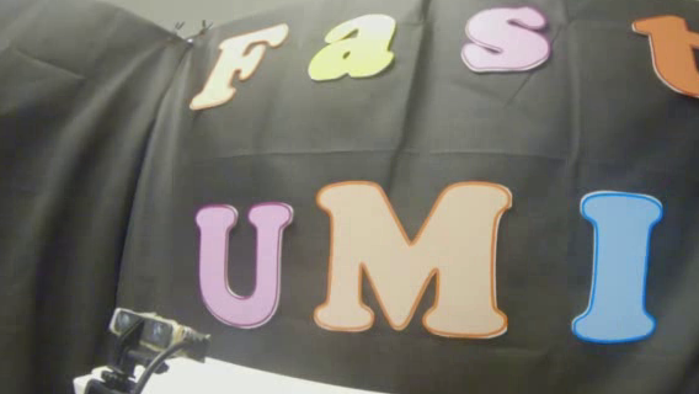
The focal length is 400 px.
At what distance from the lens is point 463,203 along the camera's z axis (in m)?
0.67

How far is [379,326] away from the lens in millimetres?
681

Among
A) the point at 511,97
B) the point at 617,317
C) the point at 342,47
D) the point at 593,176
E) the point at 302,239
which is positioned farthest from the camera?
the point at 342,47

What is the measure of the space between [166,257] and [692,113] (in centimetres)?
126.0

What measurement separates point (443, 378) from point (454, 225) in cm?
31.3

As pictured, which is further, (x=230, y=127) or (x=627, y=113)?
(x=230, y=127)

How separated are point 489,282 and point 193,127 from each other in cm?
90.3

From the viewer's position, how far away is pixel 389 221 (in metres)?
0.72

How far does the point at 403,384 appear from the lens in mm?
637

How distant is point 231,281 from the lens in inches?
33.37

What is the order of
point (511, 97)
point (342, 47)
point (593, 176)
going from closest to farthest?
point (593, 176)
point (511, 97)
point (342, 47)

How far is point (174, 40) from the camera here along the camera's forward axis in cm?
122.1

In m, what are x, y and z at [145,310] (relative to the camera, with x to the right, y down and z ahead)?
(-0.592, 0.311, 0.960)

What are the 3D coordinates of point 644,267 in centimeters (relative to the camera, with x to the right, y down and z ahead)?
(49.4, 11.7, 51.9)

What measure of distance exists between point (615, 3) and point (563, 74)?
0.31 m

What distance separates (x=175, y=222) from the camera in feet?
3.20

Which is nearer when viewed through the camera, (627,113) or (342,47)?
(627,113)

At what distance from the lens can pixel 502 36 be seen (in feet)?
2.45

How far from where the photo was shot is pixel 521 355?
0.57 meters

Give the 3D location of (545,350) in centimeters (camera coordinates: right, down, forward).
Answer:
(32.6, 28.9, 55.4)

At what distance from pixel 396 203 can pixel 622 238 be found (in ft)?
1.36

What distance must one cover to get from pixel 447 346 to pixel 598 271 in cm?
30.8

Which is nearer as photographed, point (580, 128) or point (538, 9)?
point (580, 128)
